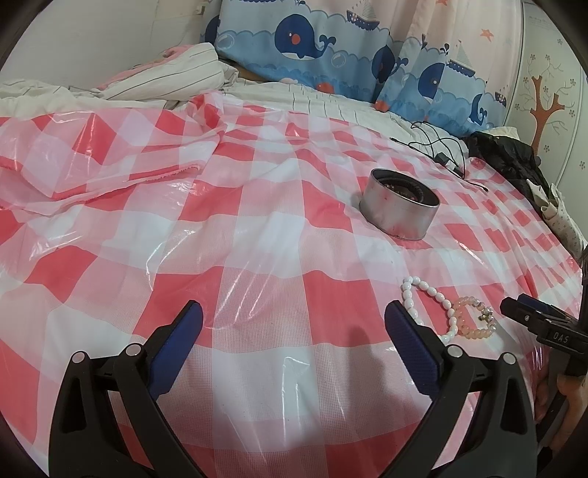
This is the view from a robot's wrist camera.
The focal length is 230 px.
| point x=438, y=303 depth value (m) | 0.168 |
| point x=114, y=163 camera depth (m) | 0.197 |
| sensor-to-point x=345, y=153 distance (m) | 0.407 |
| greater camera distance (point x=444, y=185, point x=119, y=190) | point x=444, y=185 |
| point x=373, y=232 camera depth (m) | 0.218 |
